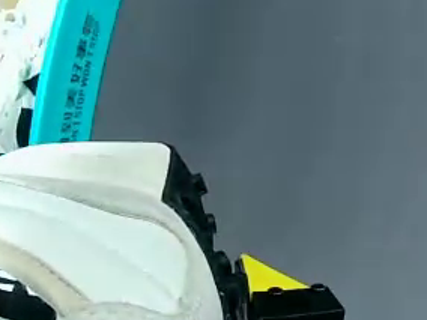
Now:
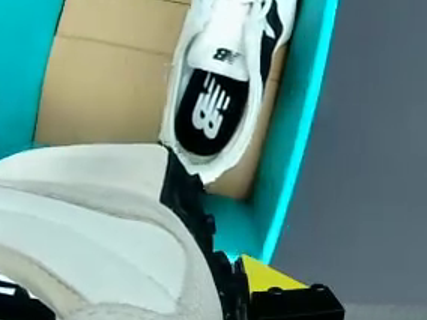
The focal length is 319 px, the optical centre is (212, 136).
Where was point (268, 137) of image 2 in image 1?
hidden
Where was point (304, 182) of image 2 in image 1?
hidden
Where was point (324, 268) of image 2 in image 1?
hidden
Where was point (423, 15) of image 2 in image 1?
[255, 50]
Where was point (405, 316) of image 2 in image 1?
out of view
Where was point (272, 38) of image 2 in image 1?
hidden
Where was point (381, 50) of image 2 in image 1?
[193, 98]
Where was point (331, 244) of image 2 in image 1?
hidden
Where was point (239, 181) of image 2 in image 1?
hidden
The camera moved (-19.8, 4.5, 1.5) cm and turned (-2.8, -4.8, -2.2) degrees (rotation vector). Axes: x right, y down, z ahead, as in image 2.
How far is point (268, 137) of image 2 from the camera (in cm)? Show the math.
In image 1: hidden, so can't triangulate
Depth: about 34.4 cm
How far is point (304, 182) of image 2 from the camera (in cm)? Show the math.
In image 1: hidden, so can't triangulate
Depth: about 36.9 cm
